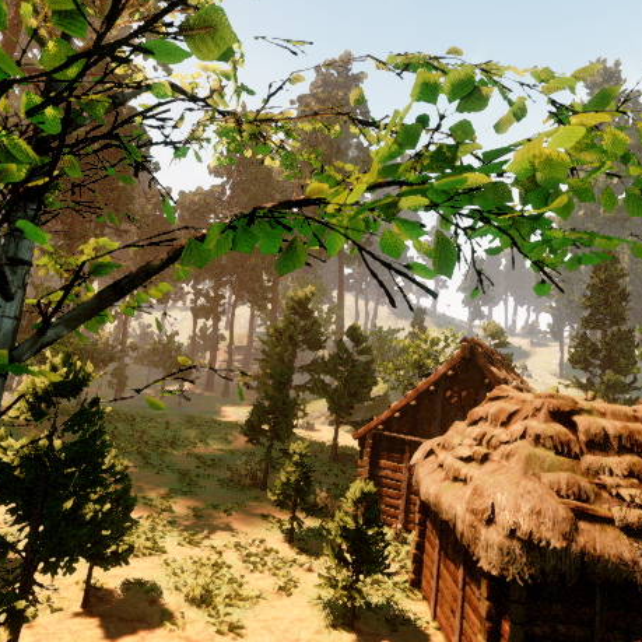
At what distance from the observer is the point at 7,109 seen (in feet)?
9.27

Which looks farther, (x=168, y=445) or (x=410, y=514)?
(x=168, y=445)

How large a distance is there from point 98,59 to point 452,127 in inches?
133

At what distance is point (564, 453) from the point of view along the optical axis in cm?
1010

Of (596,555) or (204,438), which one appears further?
(204,438)

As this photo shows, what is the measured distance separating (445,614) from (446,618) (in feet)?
0.44

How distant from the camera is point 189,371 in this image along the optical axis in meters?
43.1

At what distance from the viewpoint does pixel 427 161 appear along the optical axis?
488 centimetres

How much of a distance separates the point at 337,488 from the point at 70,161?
22.7m

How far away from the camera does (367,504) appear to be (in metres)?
19.7

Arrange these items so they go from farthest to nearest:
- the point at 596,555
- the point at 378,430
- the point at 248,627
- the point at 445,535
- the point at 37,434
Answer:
the point at 37,434 > the point at 378,430 > the point at 445,535 > the point at 248,627 > the point at 596,555

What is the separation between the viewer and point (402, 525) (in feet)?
61.9

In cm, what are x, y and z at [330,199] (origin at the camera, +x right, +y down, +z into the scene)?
(11, -136, 490)

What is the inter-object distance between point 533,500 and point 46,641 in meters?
10.8

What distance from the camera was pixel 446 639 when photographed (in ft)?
39.2

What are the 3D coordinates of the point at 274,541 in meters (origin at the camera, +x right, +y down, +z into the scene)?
(-1.71, 8.07, 16.97)

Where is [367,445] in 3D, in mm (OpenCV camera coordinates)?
(1997, 5356, 19868)

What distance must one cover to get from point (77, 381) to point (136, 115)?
5.98 m

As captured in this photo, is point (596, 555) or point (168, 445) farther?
point (168, 445)

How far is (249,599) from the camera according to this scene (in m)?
12.8

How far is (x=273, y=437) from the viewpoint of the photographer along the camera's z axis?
22.7 metres

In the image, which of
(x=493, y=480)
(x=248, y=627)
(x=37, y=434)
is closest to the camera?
(x=493, y=480)

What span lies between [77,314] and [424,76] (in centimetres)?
411
